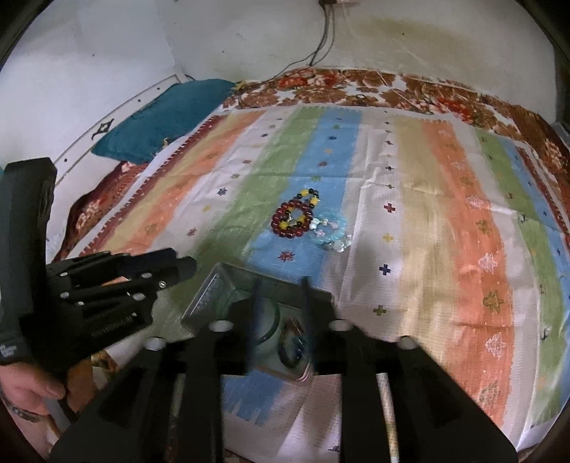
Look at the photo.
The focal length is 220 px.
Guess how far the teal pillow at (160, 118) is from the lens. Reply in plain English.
It's 26.8 inches away.
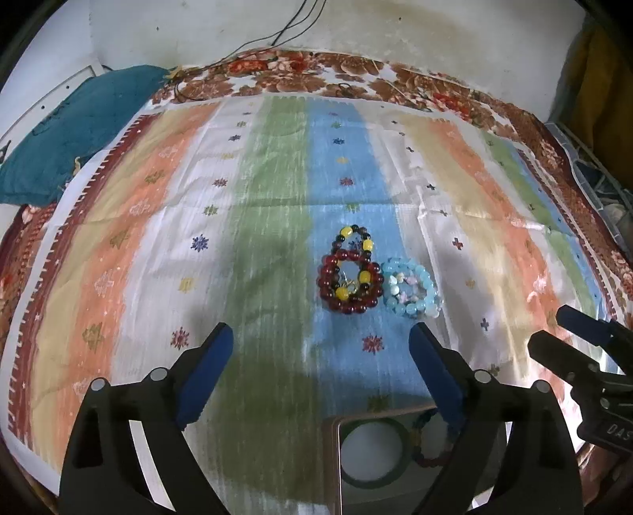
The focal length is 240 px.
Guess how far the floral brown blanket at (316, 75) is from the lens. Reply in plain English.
It's 23.3 inches away.
